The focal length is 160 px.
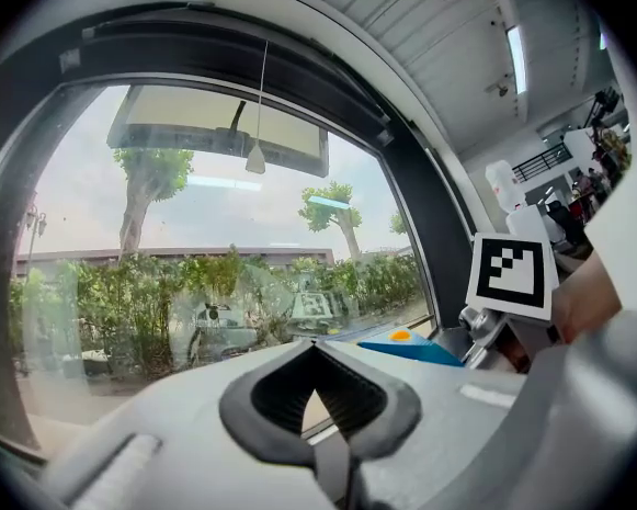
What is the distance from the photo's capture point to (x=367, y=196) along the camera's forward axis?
406 millimetres

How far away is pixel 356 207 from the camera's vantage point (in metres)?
0.373

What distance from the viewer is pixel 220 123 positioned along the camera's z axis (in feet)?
0.750

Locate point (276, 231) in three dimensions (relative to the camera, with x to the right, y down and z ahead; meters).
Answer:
(-0.067, -0.037, 0.259)

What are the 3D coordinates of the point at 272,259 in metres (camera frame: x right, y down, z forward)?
(-0.071, 0.007, 0.248)

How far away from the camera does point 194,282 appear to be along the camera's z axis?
181 mm

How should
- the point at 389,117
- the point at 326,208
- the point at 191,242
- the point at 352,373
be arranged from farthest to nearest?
1. the point at 389,117
2. the point at 326,208
3. the point at 191,242
4. the point at 352,373

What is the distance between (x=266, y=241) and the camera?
0.814 feet

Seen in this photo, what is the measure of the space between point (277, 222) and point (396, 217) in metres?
0.346

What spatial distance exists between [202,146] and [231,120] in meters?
0.089

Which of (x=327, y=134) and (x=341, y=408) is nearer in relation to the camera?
(x=341, y=408)

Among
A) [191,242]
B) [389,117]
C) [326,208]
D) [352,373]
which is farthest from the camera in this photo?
[389,117]

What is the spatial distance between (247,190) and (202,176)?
73 millimetres

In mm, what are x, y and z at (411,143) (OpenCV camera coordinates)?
(279, -334, 404)

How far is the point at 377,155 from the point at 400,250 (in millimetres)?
322

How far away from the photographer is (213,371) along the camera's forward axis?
59 millimetres

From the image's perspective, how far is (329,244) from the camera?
0.309m

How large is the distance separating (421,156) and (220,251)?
54.2 centimetres

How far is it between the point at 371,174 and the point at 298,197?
0.270 m

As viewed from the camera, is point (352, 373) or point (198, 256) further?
point (198, 256)

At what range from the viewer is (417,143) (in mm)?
392

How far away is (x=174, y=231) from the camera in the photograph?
176mm
